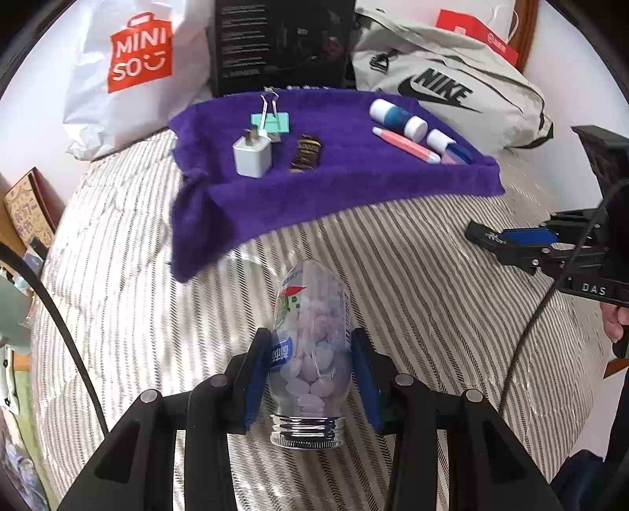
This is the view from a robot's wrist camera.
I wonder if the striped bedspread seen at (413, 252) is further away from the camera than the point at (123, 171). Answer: no
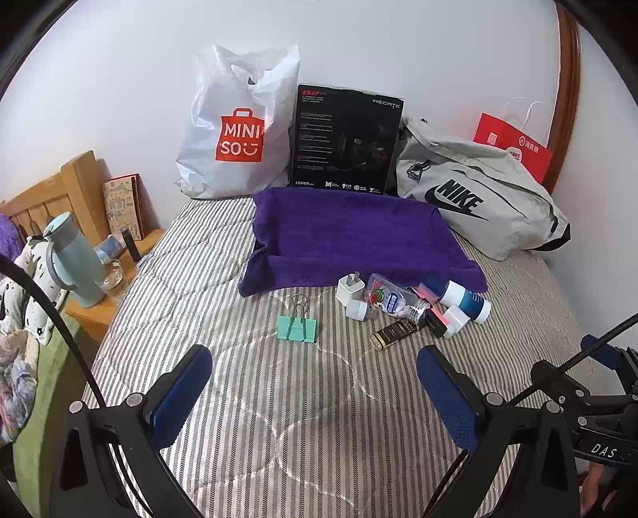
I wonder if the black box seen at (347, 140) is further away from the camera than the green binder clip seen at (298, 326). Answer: yes
